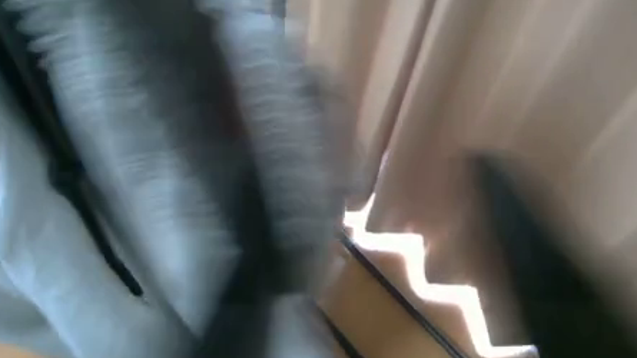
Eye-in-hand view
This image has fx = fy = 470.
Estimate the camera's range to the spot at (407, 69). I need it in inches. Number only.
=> 28.8
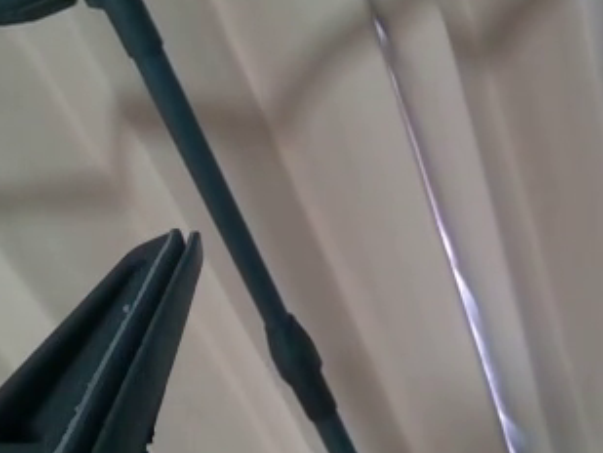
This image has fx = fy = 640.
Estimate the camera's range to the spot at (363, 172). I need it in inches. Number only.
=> 23.5
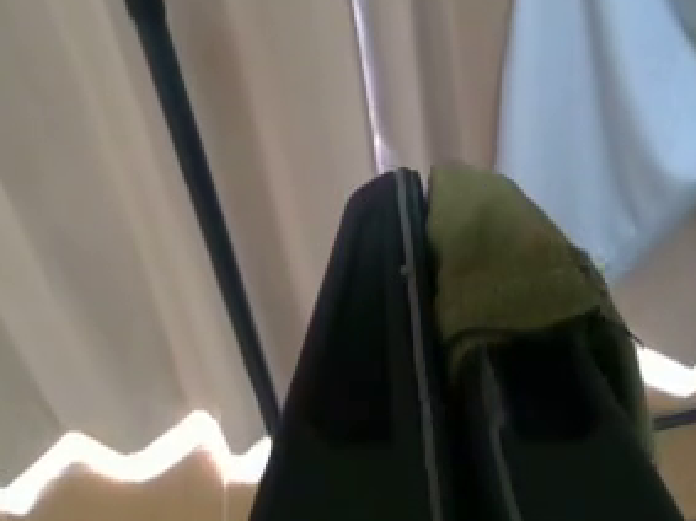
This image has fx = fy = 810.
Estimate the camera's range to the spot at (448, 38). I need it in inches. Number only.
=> 30.8
